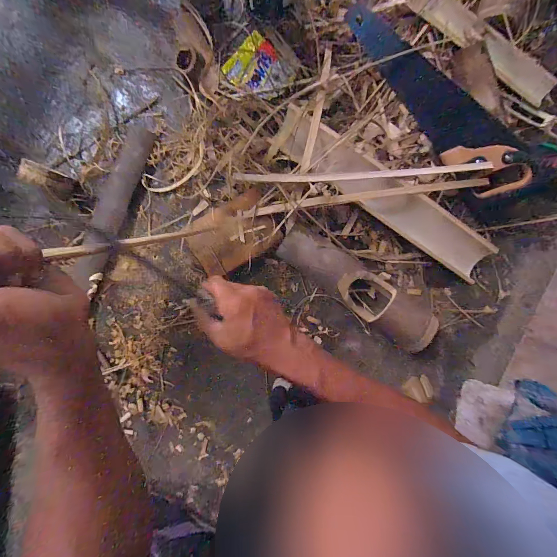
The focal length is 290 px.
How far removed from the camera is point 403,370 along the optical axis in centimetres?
57.2

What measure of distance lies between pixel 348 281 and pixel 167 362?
0.378 m

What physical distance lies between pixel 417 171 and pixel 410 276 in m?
0.192

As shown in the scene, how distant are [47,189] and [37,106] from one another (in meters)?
0.169

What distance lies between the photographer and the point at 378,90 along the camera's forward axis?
1.772ft

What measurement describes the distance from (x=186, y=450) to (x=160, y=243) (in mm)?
396

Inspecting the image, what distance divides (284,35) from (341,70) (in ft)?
0.419

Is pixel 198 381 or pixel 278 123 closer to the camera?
pixel 278 123

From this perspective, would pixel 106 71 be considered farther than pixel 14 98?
Yes

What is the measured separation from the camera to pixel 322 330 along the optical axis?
1.879 ft

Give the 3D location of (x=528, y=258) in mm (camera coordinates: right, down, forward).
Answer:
(464, -39, 564)

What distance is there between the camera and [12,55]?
1.577 feet

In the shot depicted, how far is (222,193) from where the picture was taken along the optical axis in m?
0.545

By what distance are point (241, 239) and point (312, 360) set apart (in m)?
0.267

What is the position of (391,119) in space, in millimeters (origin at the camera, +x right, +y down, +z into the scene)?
(210, -299, 541)

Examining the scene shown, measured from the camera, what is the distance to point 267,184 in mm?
508

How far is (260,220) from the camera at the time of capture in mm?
520

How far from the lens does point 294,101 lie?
51.2cm

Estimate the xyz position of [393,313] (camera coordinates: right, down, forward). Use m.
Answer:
(0.218, 0.065, 0.573)

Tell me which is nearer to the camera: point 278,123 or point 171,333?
point 278,123

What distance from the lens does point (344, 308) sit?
1.835 feet
